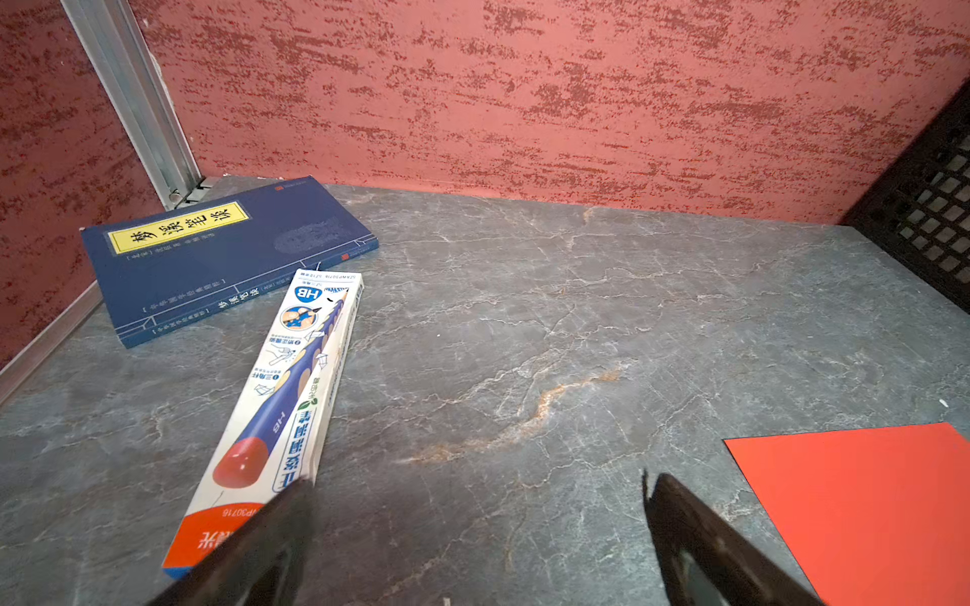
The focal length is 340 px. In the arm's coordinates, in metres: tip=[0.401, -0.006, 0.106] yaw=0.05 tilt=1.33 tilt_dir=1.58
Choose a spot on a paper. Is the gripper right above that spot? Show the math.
Paper: pixel (864, 495)
Where the gripper would land: (453, 583)
Gap right in the picture ~ 0.262 m
Gap up in the picture ~ 0.047 m
Picture right, in the arm's axes = (cos(yaw), sin(yaw)) = (cos(0.05), sin(0.05)) = (0.999, 0.050)
Picture up, in the arm's axes = (-sin(yaw), cos(yaw)) = (-0.050, 0.999)
Move = gap right * picture right + gap up * picture up = 0.262 * (0.999, 0.050) + 0.047 * (-0.050, 0.999) = (0.259, 0.060) m
New position = tip + move = (0.401, -0.006) + (0.259, 0.060) = (0.660, 0.054) m
Length of the move = sqrt(0.259**2 + 0.060**2) = 0.266 m
Lined up (within 0.02 m)? 0.266 >= 0.02, so no
